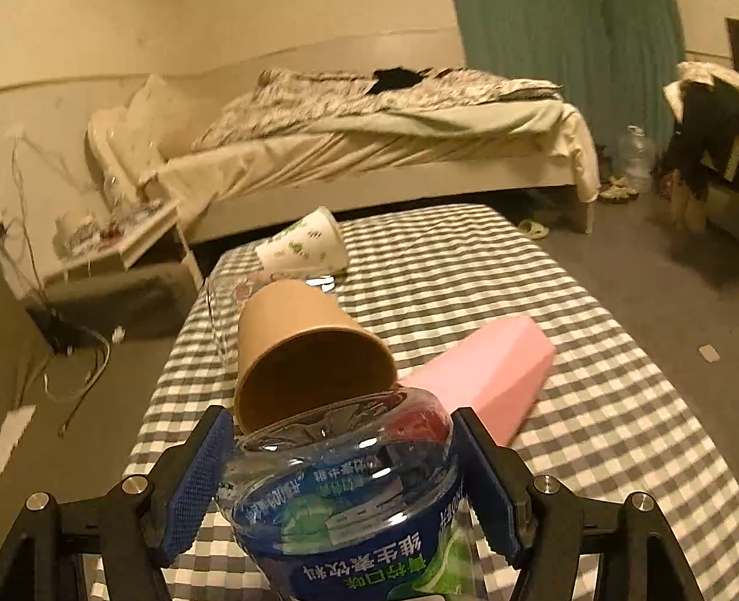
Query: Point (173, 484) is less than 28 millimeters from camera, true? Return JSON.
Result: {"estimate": false}
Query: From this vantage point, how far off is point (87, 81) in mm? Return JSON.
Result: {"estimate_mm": 1058}
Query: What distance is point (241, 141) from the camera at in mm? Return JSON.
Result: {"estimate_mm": 1338}
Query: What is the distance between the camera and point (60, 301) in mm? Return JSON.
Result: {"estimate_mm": 680}
